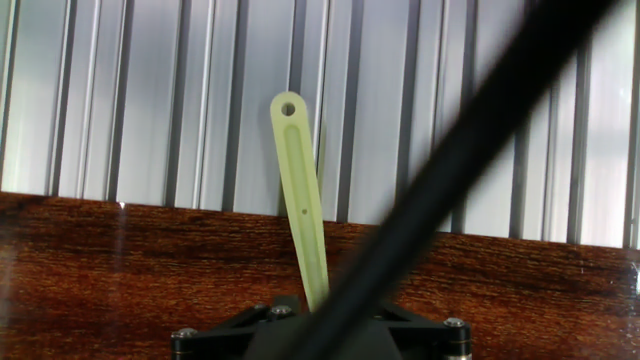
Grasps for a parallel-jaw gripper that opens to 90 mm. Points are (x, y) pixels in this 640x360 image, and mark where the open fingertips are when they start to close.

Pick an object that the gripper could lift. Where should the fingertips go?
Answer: [[269, 201], [334, 189]]

